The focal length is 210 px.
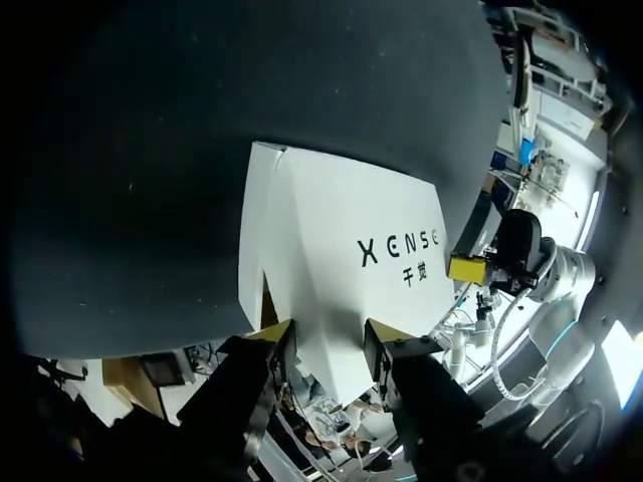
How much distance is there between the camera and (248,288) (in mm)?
148

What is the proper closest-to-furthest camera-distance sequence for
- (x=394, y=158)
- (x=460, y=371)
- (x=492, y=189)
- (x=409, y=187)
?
(x=409, y=187) → (x=394, y=158) → (x=460, y=371) → (x=492, y=189)

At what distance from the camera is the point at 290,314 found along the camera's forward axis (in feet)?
0.37

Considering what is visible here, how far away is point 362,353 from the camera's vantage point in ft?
0.38

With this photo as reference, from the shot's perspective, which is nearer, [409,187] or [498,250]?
[409,187]

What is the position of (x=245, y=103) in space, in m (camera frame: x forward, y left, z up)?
(0.102, 0.053, 0.090)

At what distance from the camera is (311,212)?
0.10 m

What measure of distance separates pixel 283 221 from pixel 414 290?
114 millimetres

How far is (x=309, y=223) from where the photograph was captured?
0.323 ft

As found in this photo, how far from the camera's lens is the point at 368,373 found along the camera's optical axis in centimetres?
12.2

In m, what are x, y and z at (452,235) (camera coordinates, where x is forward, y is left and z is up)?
(0.503, -0.328, 0.034)

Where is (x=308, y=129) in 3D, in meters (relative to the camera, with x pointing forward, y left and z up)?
(0.138, 0.016, 0.088)

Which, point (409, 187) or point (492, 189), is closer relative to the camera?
point (409, 187)

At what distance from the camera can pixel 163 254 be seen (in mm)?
116

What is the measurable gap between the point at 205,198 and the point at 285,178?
0.216 ft

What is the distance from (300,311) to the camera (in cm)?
10.6

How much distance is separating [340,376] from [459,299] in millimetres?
4040

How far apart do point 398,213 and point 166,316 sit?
0.695ft

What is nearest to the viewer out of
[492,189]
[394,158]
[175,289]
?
[175,289]

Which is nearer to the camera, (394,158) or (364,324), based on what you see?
(364,324)

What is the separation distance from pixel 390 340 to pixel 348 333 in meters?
0.03

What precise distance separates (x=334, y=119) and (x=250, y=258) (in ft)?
0.40

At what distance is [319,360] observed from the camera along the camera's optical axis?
10.6cm
